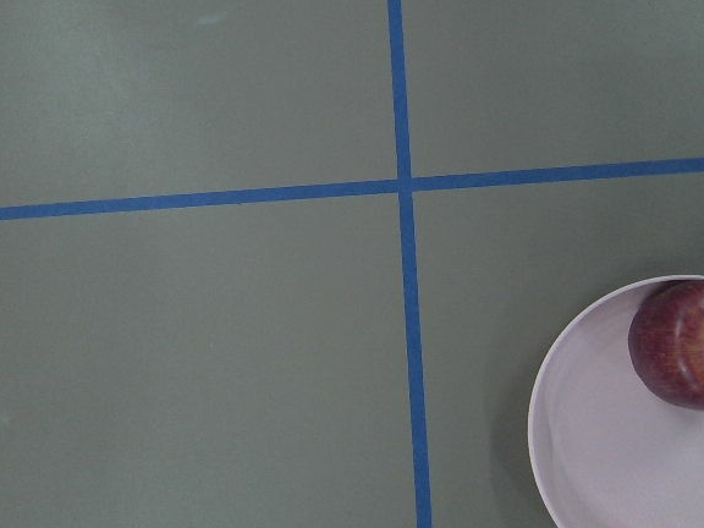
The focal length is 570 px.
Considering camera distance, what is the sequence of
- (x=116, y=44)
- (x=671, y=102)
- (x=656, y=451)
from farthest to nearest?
1. (x=116, y=44)
2. (x=671, y=102)
3. (x=656, y=451)

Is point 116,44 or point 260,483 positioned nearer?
point 260,483

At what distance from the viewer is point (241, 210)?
0.421 metres

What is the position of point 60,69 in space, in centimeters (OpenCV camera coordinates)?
(-23.0, -15.4, 44.9)

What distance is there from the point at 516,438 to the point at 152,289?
11.06 inches

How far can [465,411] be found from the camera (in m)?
0.389

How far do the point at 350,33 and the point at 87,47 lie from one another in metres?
0.209

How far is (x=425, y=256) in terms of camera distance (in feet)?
1.323

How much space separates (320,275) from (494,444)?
167 mm

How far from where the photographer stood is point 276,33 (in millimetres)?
433

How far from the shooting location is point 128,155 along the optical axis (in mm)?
435

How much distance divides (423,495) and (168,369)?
20.2 cm

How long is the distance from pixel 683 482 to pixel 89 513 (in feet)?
1.345

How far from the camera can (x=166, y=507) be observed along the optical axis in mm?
404

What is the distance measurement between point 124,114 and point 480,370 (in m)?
0.329

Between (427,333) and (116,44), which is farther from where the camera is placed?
(116,44)

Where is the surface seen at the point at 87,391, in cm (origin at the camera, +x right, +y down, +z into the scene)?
(-19.6, 9.5, 41.9)

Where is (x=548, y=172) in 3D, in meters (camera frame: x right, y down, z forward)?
(0.138, -0.064, 0.400)

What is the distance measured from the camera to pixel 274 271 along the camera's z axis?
0.413m

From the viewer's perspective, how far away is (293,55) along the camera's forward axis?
0.429 meters

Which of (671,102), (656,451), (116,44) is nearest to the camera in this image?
(656,451)

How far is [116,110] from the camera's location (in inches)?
17.32
